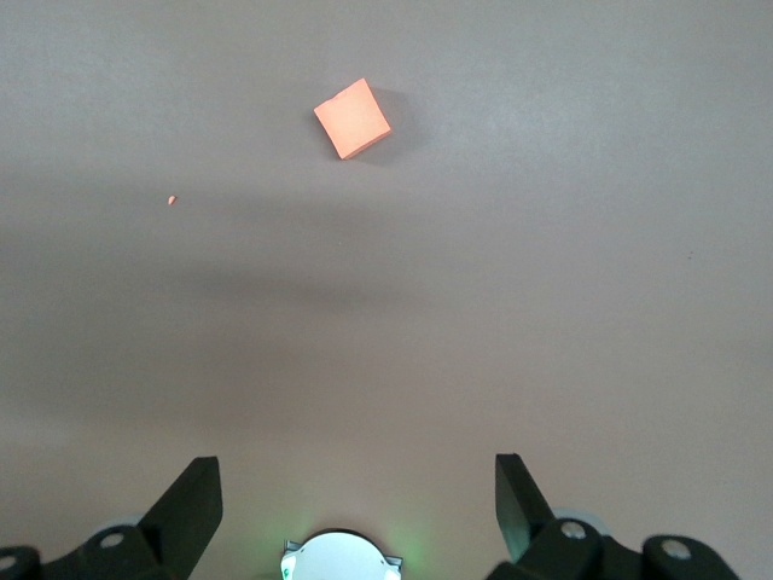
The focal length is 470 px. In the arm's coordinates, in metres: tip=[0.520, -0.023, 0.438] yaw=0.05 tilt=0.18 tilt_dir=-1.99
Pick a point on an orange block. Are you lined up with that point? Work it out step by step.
Orange block: pixel (353, 120)
Where the gripper would land: (405, 244)
Error right in the picture ≈ -0.053 m
Error up in the picture ≈ 0.145 m
Picture right, in the arm's axes = (cos(yaw), sin(yaw)) = (cos(0.05), sin(0.05)) = (0.999, 0.050)
Picture up, in the arm's axes = (-sin(yaw), cos(yaw)) = (-0.050, 0.999)
Move = error right · picture right + error up · picture up = -0.053 · (0.999, 0.050) + 0.145 · (-0.050, 0.999) = (-0.060, 0.142) m
Target = tip + move = (0.520, -0.023) + (-0.060, 0.142) = (0.460, 0.119) m
Distance to move = √((-0.060)² + 0.142²) = 0.154 m
Lined up (within 0.02 m)? 0.154 ≥ 0.02, so no
